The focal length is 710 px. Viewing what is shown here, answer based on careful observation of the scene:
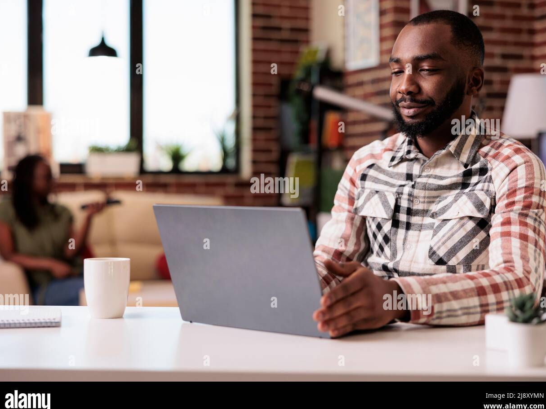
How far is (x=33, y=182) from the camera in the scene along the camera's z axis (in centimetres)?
397

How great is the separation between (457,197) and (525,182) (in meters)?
0.15

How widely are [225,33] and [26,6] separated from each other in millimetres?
1518

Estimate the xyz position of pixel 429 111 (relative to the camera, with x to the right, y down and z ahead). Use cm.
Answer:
(34, -20, 151)

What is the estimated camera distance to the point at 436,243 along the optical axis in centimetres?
146

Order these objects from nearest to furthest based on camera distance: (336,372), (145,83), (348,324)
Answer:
(336,372) → (348,324) → (145,83)

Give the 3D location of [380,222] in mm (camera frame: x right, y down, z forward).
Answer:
(240, 40, 1569)

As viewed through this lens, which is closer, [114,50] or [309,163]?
[114,50]

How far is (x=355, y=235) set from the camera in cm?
160

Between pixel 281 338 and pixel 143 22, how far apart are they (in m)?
4.77

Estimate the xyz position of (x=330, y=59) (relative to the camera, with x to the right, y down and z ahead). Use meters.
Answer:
(0.43, -1.09, 5.31)

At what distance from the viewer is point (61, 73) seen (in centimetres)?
528

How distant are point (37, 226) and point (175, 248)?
296 cm

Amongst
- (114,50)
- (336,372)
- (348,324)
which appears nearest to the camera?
(336,372)

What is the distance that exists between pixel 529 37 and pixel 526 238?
12.0 ft

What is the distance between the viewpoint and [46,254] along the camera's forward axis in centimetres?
395

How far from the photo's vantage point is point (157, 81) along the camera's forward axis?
5.51 m

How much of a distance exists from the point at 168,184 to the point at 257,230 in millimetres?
4353

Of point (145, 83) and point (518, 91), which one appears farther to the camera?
point (145, 83)

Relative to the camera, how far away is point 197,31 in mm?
5623

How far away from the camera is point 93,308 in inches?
51.3

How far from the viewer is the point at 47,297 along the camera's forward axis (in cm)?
388

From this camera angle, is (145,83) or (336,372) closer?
(336,372)
